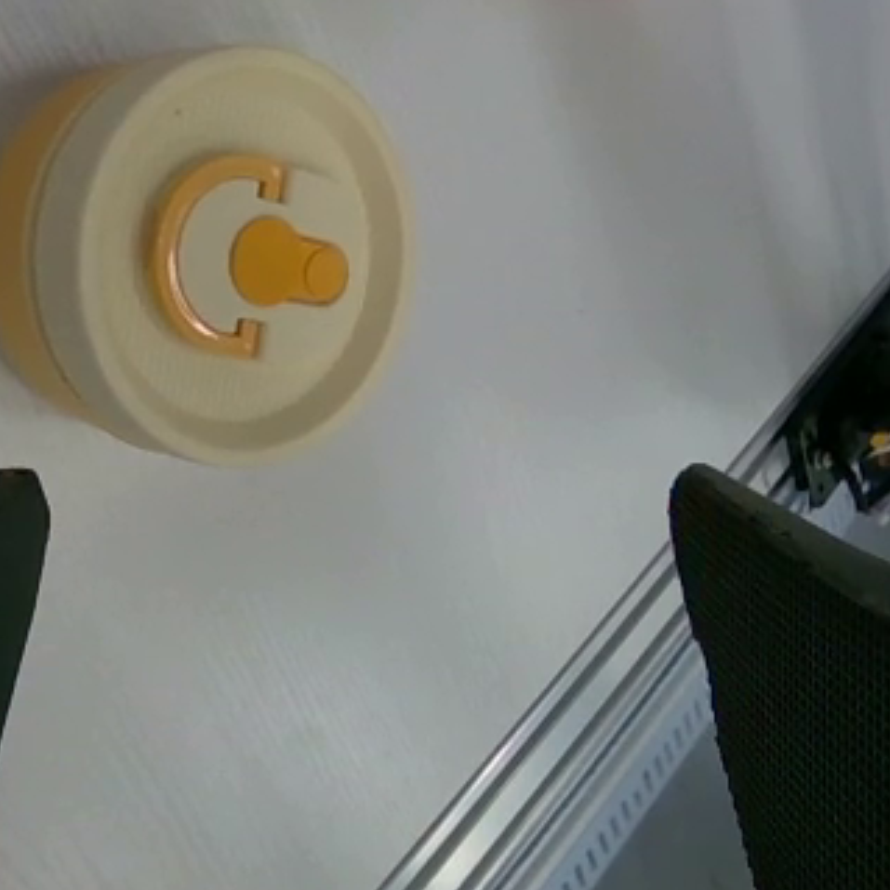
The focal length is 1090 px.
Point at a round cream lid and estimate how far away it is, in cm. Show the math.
Location: (224, 230)
Endpoints: (220, 51), (220, 461)
Apparent span = 461 - 51 = 410 px
Real span ≈ 10.9 cm
Depth = focal length · real span / apparent span = 1090 · 10.9 / 410 = 29.0 cm
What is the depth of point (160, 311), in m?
0.283
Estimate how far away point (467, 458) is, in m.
0.466
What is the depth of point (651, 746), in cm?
59.5
